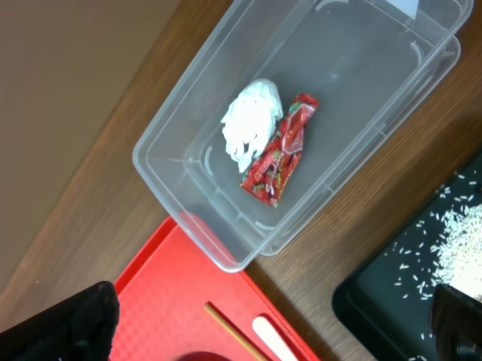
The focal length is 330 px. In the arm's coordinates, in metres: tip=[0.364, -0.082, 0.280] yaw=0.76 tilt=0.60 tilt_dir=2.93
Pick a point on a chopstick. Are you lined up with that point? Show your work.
Chopstick: at (243, 341)
Going straight down, the gripper lands at: (367, 225)
Offset right in the picture ≈ -0.154 m
Offset up in the picture ≈ -0.152 m
Picture right, in the arm's axes = (cos(yaw), sin(yaw)) = (cos(0.76), sin(0.76)) = (0.725, 0.689)
Picture up, in the arm's axes = (-sin(yaw), cos(yaw)) = (-0.689, 0.725)
Move = offset right * picture right + offset up * picture up = -0.154 * (0.725, 0.689) + (-0.152) * (-0.689, 0.725) = (-0.007, -0.216) m
Target = tip + move = (0.364, -0.082) + (-0.007, -0.216) = (0.357, -0.298) m
Length of the move = sqrt((-0.007)^2 + (-0.216)^2) = 0.216 m
Lined up (within 0.02 m)? 0.216 >= 0.02, so no
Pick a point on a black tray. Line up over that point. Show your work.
Black tray: at (384, 317)
Going straight down, the gripper lands at: (367, 225)
Offset right in the picture ≈ 0.017 m
Offset up in the picture ≈ -0.100 m
Picture right, in the arm's axes = (cos(yaw), sin(yaw)) = (cos(0.76), sin(0.76)) = (0.725, 0.689)
Picture up, in the arm's axes = (-sin(yaw), cos(yaw)) = (-0.689, 0.725)
Move = offset right * picture right + offset up * picture up = 0.017 * (0.725, 0.689) + (-0.100) * (-0.689, 0.725) = (0.081, -0.061) m
Target = tip + move = (0.364, -0.082) + (0.081, -0.061) = (0.445, -0.143) m
Length of the move = sqrt(0.081^2 + (-0.061)^2) = 0.101 m
Lined up already (within 0.02 m)? 0.101 >= 0.02, so no
